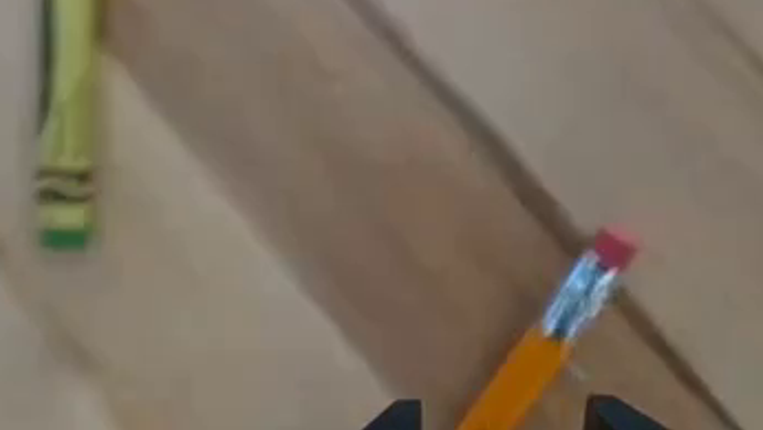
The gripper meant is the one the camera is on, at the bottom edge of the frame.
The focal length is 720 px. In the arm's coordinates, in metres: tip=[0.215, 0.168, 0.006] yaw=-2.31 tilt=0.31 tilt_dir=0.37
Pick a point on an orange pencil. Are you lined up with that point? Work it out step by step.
Orange pencil: pixel (508, 391)
Spot straight below the gripper: (517, 395)
Offset right in the picture ~ -0.001 m
Offset up in the picture ~ 0.000 m
Picture right, in the arm's axes = (cos(yaw), sin(yaw)) = (cos(-2.31), sin(-2.31)) = (-0.674, -0.739)
Picture up, in the arm's axes = (-sin(yaw), cos(yaw)) = (0.739, -0.674)
Move = offset right * picture right + offset up * picture up = -0.001 * (-0.674, -0.739) + 0.000 * (0.739, -0.674) = (0.001, 0.001) m
New position = tip + move = (0.215, 0.168) + (0.001, 0.001) = (0.216, 0.169) m
Distance to move = sqrt(0.001**2 + 0.001**2) = 0.001 m
Lined up (within 0.02 m)? 0.001 < 0.02, so yes
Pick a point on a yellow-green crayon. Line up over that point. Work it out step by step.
Yellow-green crayon: pixel (65, 82)
Spot straight below the gripper: (517, 395)
Offset right in the picture ~ -0.085 m
Offset up in the picture ~ 0.053 m
Picture right, in the arm's axes = (cos(yaw), sin(yaw)) = (cos(-2.31), sin(-2.31)) = (-0.674, -0.739)
Picture up, in the arm's axes = (-sin(yaw), cos(yaw)) = (0.739, -0.674)
Move = offset right * picture right + offset up * picture up = -0.085 * (-0.674, -0.739) + 0.053 * (0.739, -0.674) = (0.096, 0.027) m
New position = tip + move = (0.215, 0.168) + (0.096, 0.027) = (0.311, 0.195) m
Distance to move = sqrt(0.096**2 + 0.027**2) = 0.100 m
Lined up before moving (within 0.02 m)? 0.100 >= 0.02, so no
